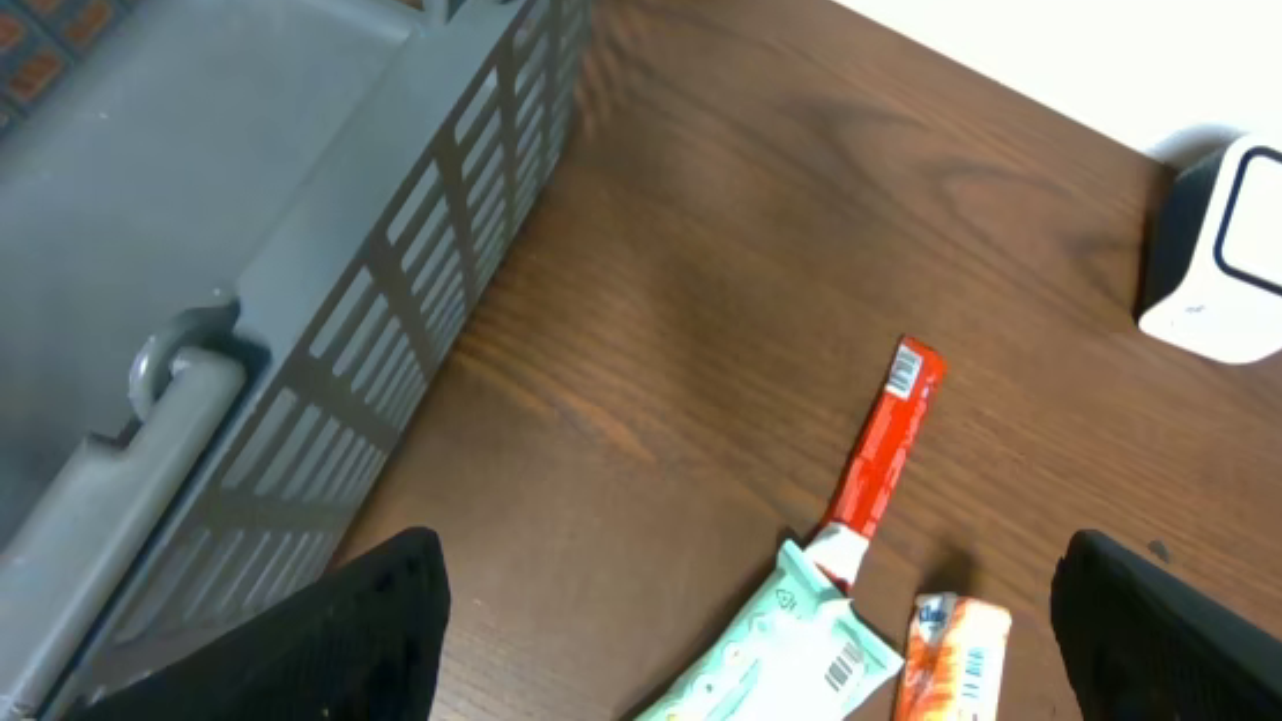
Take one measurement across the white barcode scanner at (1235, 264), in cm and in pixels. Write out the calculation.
True span ≈ 13.9 cm
Edges: (1208, 357), (1271, 147)
Apparent span = √((1271 - 1208)² + (357 - 147)²) = 219 px
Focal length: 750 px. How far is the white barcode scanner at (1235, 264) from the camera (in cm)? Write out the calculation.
Distance = focal length · true span / apparent span = 750 · 13.9 / 219 = 47.6 cm
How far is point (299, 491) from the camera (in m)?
0.232
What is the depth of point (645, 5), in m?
0.511
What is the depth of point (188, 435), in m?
0.121
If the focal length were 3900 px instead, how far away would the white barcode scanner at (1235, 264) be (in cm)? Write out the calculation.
Distance = focal length · true span / apparent span = 3900 · 13.9 / 219 = 247.5 cm
